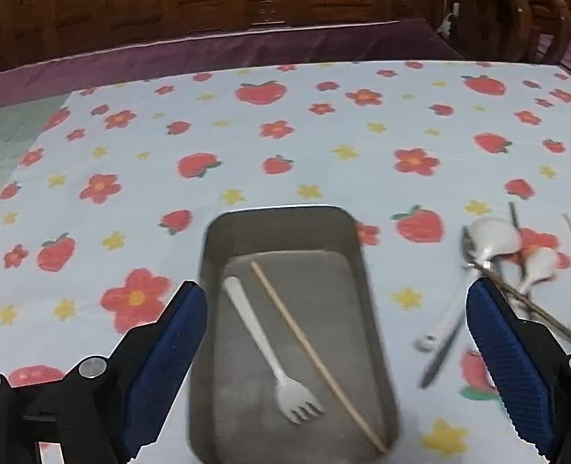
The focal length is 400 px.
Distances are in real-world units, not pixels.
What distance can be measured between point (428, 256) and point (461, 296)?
5.3 centimetres

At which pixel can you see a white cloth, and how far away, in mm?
(339,141), 491 mm

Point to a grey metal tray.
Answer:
(365,297)

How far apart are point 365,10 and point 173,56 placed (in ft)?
2.100

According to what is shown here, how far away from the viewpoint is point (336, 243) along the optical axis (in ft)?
1.157

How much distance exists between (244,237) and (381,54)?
2.710 ft

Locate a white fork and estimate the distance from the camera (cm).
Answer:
[268, 353], 29.3 cm

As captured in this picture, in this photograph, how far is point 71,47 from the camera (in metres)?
1.192

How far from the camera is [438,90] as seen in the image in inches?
22.91

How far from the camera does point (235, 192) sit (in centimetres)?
43.5

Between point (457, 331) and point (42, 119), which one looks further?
point (42, 119)

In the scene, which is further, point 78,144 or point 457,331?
point 78,144

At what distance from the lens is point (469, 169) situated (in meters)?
0.437

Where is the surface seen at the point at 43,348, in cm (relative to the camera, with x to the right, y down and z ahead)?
(-22.0, 11.1, 30.4)

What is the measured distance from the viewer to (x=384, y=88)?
1.934 ft

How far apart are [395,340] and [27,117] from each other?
725 millimetres

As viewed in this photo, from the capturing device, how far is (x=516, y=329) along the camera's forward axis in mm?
85

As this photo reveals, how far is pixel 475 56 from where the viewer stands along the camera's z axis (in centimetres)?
90.5

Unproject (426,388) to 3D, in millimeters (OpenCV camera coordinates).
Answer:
(99, 118, 267)

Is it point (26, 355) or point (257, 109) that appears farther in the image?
point (257, 109)
